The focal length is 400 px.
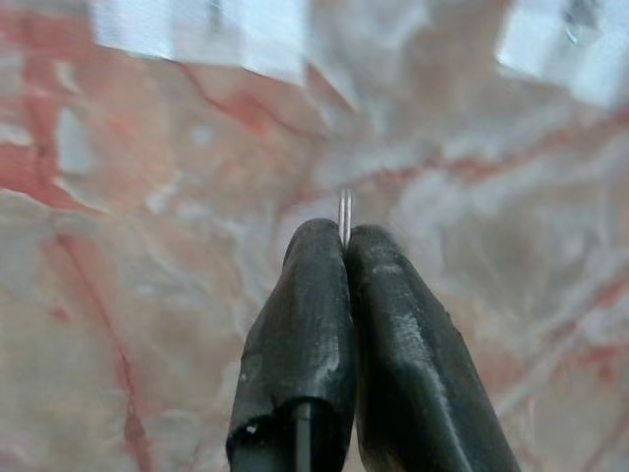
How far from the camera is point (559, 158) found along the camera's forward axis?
295 millimetres

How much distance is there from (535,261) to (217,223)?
0.272 meters

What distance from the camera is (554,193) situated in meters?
0.310

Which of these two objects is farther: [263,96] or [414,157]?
[414,157]

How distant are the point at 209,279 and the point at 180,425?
0.510 feet

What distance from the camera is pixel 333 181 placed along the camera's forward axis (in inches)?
10.27

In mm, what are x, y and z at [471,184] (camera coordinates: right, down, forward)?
(116, -28, 286)

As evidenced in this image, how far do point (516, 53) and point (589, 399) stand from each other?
46.2cm

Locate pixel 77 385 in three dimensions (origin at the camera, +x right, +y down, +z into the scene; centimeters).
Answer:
(-17.6, 12.3, 29.5)

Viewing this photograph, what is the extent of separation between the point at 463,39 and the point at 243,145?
14.5 cm

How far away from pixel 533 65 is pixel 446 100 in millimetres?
61

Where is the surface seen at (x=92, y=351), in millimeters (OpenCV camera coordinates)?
(-157, 93, 284)

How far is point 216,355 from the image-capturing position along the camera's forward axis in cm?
31.0

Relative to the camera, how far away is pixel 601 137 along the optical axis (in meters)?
0.295

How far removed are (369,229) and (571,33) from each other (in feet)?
0.830

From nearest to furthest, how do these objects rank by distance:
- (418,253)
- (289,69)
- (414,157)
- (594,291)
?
(289,69) → (414,157) → (418,253) → (594,291)

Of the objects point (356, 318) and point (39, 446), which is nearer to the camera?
point (356, 318)

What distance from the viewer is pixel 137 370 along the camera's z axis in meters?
0.300

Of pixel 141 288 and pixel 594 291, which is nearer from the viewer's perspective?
pixel 141 288

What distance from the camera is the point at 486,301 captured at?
1.152 ft

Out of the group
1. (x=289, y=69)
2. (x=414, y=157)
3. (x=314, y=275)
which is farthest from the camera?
(x=414, y=157)

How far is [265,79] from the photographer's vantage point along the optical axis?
0.727 feet

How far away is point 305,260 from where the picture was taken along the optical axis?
0.071 meters
